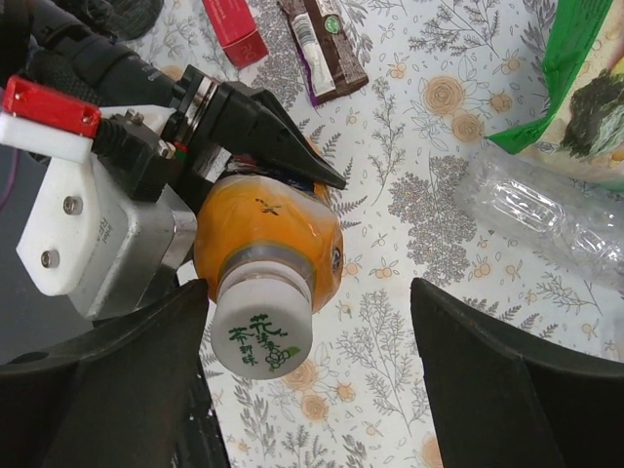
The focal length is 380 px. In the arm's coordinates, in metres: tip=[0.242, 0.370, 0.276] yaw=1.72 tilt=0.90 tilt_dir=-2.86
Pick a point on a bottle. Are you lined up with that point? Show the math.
Bottle: at (269, 236)
Spot straight below the gripper: (308, 287)
Gap right in the picture ≈ -0.012 m
Gap up in the picture ≈ 0.020 m
Picture right, in the arm's axes = (cos(yaw), sin(yaw)) = (cos(1.72), sin(1.72)) = (-0.149, 0.989)
Picture up, in the arm's axes = (-sin(yaw), cos(yaw)) = (-0.989, -0.149)
Move = gap right × picture right + gap up × picture up = -0.012 × (-0.149, 0.989) + 0.020 × (-0.989, -0.149) = (-0.018, -0.015) m
Target = tip + move = (0.242, 0.370) + (-0.018, -0.015) = (0.224, 0.355) m
Length of the move = √((-0.018)² + (-0.015)²) = 0.023 m
Lined up (within 0.02 m)? 0.023 ≥ 0.02, so no
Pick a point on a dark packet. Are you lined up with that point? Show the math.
Dark packet: at (334, 72)
Spot straight below the gripper: (308, 287)
Gap right in the picture ≈ -0.019 m, ignoring height (the point only appears right of the landing spot because of the viewpoint)
Gap up in the picture ≈ 0.192 m
Picture right, in the arm's axes = (cos(yaw), sin(yaw)) = (cos(1.72), sin(1.72)) = (-0.149, 0.989)
Picture up, in the arm's axes = (-sin(yaw), cos(yaw)) = (-0.989, -0.149)
Move = gap right × picture right + gap up × picture up = -0.019 × (-0.149, 0.989) + 0.192 × (-0.989, -0.149) = (-0.187, -0.047) m
Target = tip + move = (0.242, 0.370) + (-0.187, -0.047) = (0.055, 0.323) m
Length of the move = √((-0.187)² + (-0.047)²) = 0.193 m
Lined up (within 0.02 m)? 0.193 ≥ 0.02, so no
